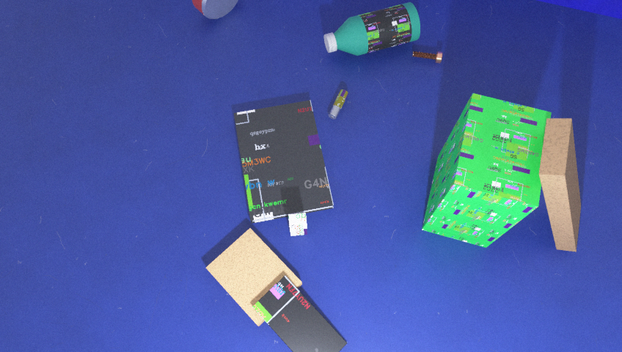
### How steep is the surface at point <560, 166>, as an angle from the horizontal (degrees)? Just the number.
28

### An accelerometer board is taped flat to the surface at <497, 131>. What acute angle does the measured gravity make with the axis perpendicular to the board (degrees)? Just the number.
0

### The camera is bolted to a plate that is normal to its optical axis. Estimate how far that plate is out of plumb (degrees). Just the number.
68

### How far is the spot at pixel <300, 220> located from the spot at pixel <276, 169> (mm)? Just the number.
108

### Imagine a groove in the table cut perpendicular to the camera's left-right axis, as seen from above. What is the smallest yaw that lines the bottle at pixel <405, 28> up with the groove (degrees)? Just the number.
74

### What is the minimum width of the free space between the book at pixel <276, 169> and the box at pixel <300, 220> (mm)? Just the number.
14

